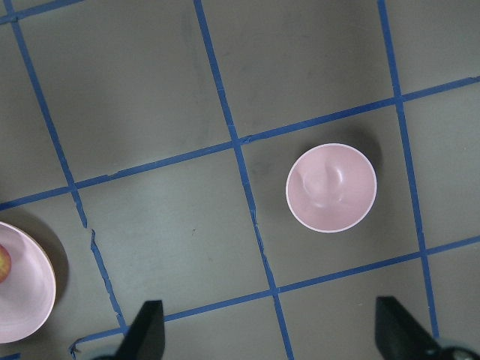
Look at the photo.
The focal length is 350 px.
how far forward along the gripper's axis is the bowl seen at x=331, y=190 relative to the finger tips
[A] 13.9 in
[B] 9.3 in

[A] 13.9 in

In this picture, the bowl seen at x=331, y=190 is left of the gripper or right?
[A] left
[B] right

[B] right

